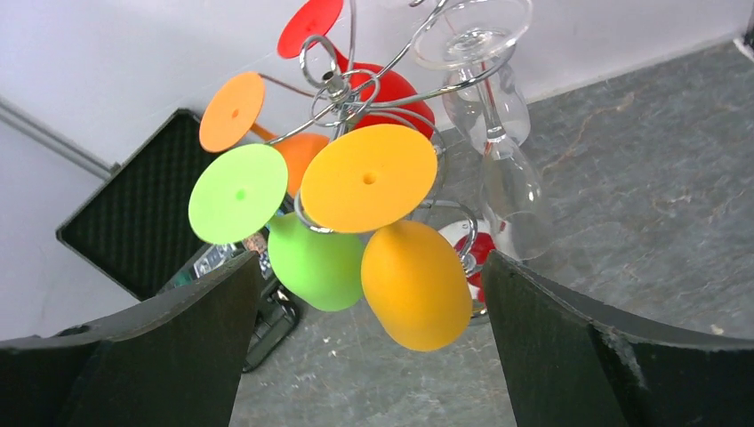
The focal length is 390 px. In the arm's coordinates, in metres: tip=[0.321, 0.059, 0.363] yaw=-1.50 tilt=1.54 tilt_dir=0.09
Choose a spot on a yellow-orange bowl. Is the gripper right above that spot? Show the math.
Yellow-orange bowl: pixel (416, 285)
Where the gripper would land: (534, 411)
Gap right in the image ≈ -0.022 m
Gap up in the image ≈ 0.039 m
Image right, in the arm's axes = (cos(yaw), sin(yaw)) = (cos(-1.50), sin(-1.50)) = (0.071, -0.997)
Image up, in the arm's axes = (-sin(yaw), cos(yaw)) = (0.997, 0.071)
Move = gap right · image right + gap up · image up = -0.022 · (0.071, -0.997) + 0.039 · (0.997, 0.071) = (0.037, 0.025) m
New position = tip + move = (0.321, 0.059) + (0.037, 0.025) = (0.358, 0.084) m
Length of the move = √(0.037² + 0.025²) = 0.045 m
Lined up (within 0.02 m)? 0.045 ≥ 0.02, so no
